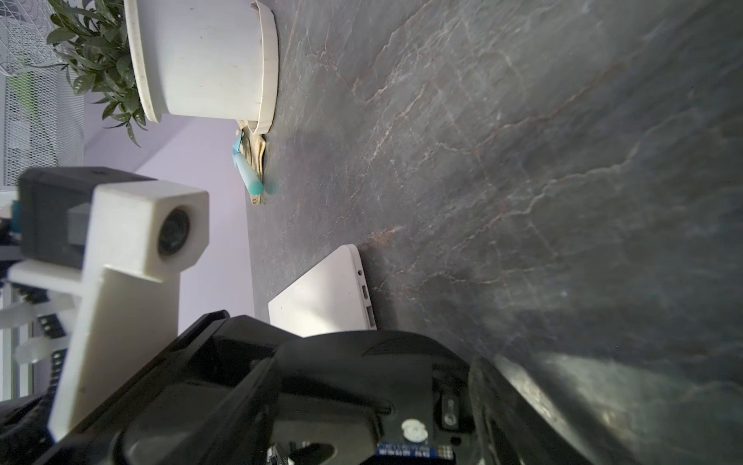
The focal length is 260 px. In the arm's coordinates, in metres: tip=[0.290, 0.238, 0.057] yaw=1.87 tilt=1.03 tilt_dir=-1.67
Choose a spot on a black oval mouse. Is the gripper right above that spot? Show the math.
Black oval mouse: pixel (381, 363)
Spot straight below the gripper: (375, 374)
Gap right in the image ~ 0.001 m
Gap up in the image ~ 0.004 m
Image right, in the arm's axes = (cos(yaw), sin(yaw)) = (cos(1.87), sin(1.87)) = (-0.295, 0.956)
Image up, in the arm's axes = (-sin(yaw), cos(yaw)) = (-0.956, -0.295)
Move = gap right * image right + gap up * image up = 0.001 * (-0.295, 0.956) + 0.004 * (-0.956, -0.295) = (-0.004, 0.000) m
Target = tip + move = (0.290, 0.238) + (-0.004, 0.000) = (0.286, 0.238) m
Distance to move = sqrt((-0.004)**2 + 0.000**2) = 0.004 m
Lined up (within 0.02 m)? 0.004 < 0.02, so yes
